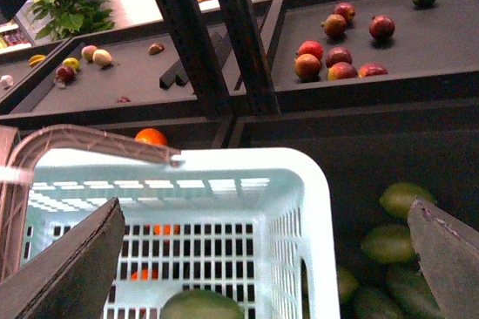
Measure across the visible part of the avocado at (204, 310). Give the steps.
Actual span ≈ 10.2 cm
Endpoints: (160, 310), (244, 310)
Span in the image = 244 - 160 = 84 px
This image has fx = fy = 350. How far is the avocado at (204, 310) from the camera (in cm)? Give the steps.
Depth = focal length × actual span / span in the image = 350 × 10.2 / 84 = 42.5 cm
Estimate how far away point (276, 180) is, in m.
0.315
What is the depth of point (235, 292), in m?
0.445
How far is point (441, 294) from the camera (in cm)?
8.5
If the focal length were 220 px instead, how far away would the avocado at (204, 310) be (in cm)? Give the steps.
Depth = focal length × actual span / span in the image = 220 × 10.2 / 84 = 26.7 cm
